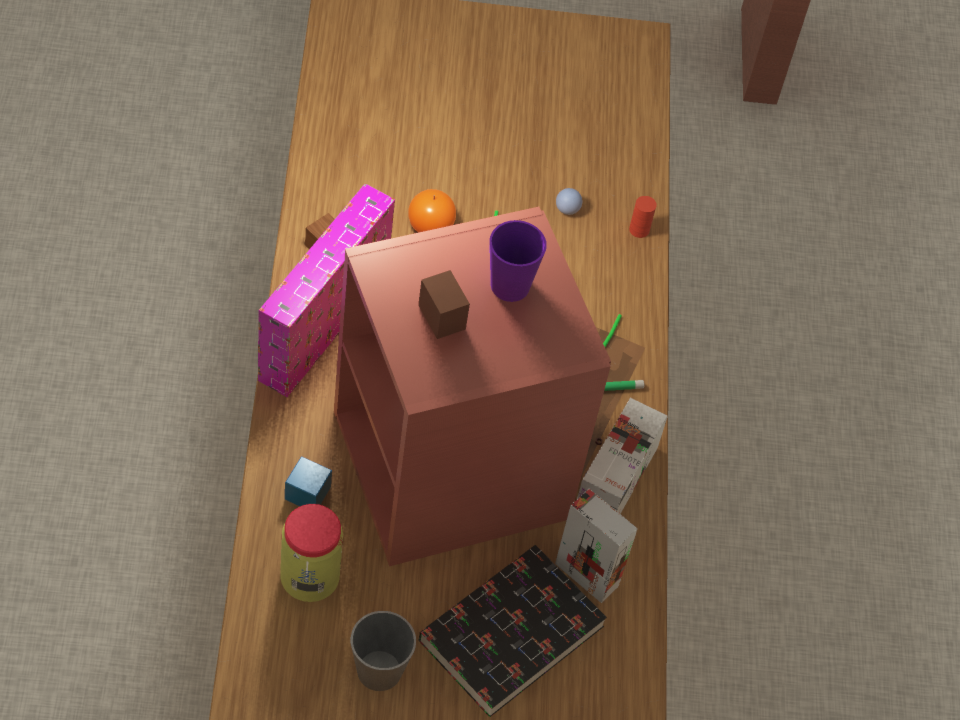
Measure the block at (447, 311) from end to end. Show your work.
True size ≈ 8.1 cm
Edges: (428, 277), (458, 331)
Apparent size = √((458 - 428)² + (331 - 277)²) = 62 px
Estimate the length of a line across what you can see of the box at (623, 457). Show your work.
True size ≈ 6.9 cm
Edges: (602, 446), (644, 469)
Apparent size = √((644 - 602)² + (469 - 446)²) = 48 px
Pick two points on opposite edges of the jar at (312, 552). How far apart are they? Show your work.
True size ≈ 8.2 cm
Edges: (281, 551), (341, 554)
Apparent size = √((341 - 281)² + (554 - 551)²) = 60 px
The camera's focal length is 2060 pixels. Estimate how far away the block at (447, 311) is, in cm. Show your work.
Depth = focal length · true size / apparent size = 2060 · 8.1 / 62 = 269.1 cm
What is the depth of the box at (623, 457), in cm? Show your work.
Depth = focal length · true size / apparent size = 2060 · 6.9 / 48 = 296.1 cm
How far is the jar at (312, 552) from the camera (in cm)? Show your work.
Depth = focal length · true size / apparent size = 2060 · 8.2 / 60 = 281.5 cm
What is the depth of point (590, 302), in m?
3.236
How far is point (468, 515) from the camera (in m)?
2.892
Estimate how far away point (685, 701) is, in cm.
360.9
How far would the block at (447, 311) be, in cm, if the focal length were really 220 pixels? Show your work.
Depth = focal length · true size / apparent size = 220 · 8.1 / 62 = 28.7 cm
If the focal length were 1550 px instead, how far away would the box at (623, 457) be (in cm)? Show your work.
Depth = focal length · true size / apparent size = 1550 · 6.9 / 48 = 222.8 cm
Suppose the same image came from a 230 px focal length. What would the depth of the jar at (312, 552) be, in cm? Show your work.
Depth = focal length · true size / apparent size = 230 · 8.2 / 60 = 31.4 cm
